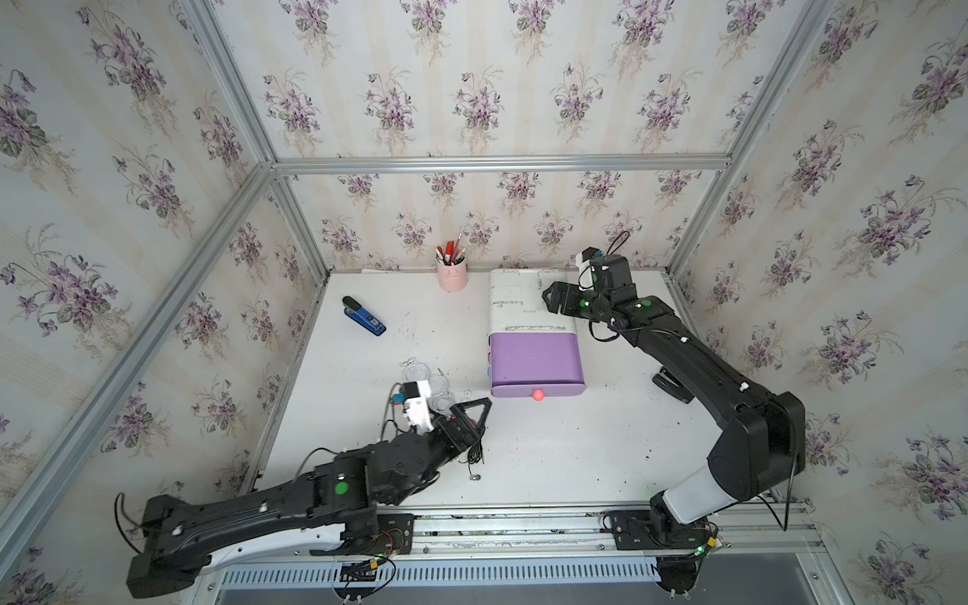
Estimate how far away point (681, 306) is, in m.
1.179
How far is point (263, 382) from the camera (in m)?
0.956
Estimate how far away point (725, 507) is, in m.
0.562
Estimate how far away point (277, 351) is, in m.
1.012
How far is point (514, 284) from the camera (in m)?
0.891
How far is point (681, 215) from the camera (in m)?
1.119
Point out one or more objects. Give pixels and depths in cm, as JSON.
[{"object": "aluminium frame rail", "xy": [282, 166], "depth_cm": 94.9}, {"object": "blue stapler", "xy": [354, 310], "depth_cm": 107.1}, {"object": "pink pen cup", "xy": [452, 276], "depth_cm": 111.6}, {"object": "red pens in cup", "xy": [448, 254], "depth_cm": 113.1}]
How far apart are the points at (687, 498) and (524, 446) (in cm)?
35.8
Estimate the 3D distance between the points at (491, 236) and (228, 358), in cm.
77.0
